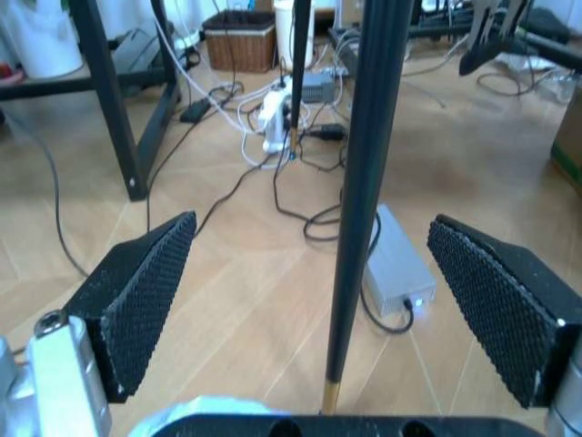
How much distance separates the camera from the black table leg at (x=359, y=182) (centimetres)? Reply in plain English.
Along the camera's viewing axis, the black table leg at (x=359, y=182) is 34.2 centimetres out.

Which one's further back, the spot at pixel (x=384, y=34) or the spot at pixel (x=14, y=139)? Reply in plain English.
From the camera's viewpoint, the farther of the spot at pixel (x=384, y=34) and the spot at pixel (x=14, y=139) is the spot at pixel (x=14, y=139).

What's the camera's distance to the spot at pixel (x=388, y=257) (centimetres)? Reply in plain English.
The image puts the spot at pixel (x=388, y=257) at a depth of 74.2 centimetres.

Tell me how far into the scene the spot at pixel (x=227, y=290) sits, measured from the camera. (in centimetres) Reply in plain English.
The spot at pixel (x=227, y=290) appears at a camera distance of 75.7 centimetres.

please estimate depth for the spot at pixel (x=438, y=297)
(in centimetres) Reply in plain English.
The camera sees the spot at pixel (x=438, y=297) at a depth of 71.1 centimetres.

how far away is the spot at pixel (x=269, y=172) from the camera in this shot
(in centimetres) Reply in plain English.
The distance from the camera to the spot at pixel (x=269, y=172) is 109.9 centimetres.

